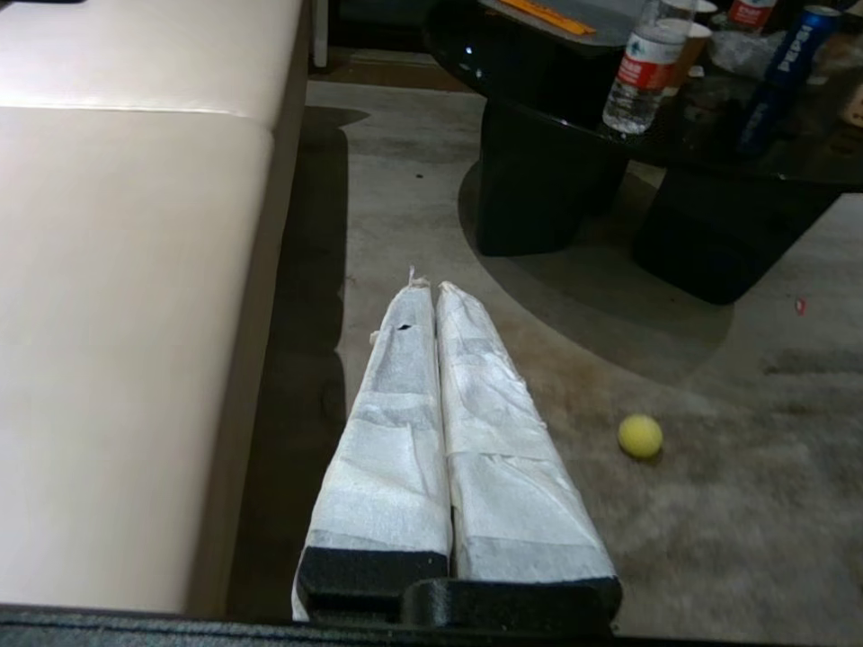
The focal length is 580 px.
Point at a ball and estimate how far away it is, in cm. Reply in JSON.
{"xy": [640, 435], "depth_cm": 90.9}
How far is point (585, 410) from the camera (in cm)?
100.4
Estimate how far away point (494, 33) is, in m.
1.085
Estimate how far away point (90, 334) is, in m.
0.439
